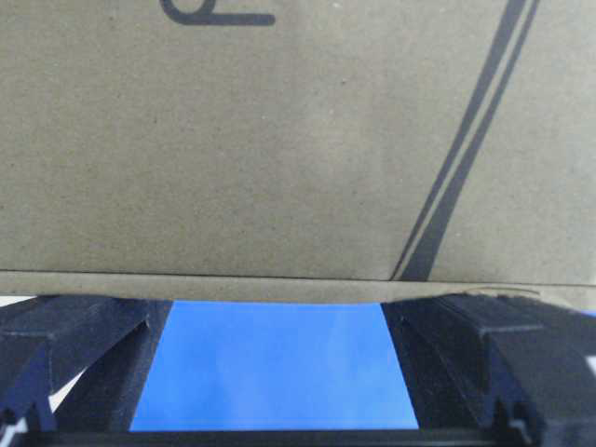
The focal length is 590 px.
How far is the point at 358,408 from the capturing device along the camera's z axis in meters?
0.377

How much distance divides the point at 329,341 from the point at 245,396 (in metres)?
0.065

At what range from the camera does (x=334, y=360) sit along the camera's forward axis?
0.373 meters

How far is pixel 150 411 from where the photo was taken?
15.37 inches

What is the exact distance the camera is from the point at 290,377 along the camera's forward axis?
376mm

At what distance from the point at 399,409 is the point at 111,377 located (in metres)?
0.285

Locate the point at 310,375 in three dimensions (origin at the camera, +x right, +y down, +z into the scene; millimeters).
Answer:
(15, 99, 375)

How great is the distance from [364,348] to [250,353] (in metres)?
0.071

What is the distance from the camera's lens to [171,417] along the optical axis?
1.275 ft

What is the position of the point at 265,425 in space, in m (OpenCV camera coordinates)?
(-0.014, 0.132, 0.381)

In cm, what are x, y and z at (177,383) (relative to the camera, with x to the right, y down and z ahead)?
(-7.1, 10.6, 38.2)

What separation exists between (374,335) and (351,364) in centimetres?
2.4

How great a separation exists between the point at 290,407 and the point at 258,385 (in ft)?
0.082

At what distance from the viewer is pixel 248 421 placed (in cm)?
38.1

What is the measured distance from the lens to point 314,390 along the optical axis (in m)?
0.377

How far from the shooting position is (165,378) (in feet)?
1.255

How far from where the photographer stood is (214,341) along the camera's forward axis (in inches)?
14.69
